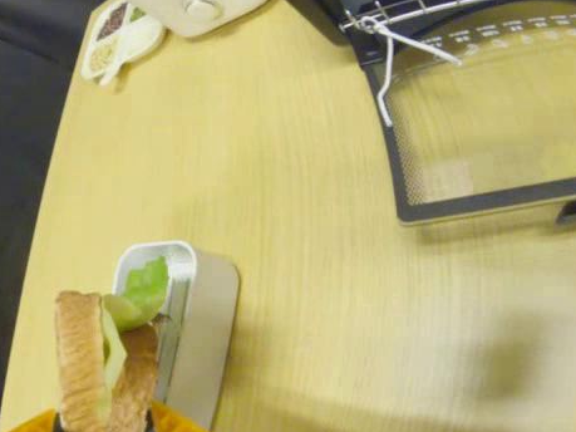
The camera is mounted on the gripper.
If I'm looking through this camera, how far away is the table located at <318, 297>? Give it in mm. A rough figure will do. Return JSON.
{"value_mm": 242}

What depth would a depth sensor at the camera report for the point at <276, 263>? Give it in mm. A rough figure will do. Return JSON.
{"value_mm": 264}

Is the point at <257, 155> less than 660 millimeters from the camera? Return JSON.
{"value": true}

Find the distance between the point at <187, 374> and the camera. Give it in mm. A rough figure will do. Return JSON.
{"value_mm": 214}

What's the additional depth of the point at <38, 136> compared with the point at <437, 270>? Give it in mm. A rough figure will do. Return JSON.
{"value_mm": 507}

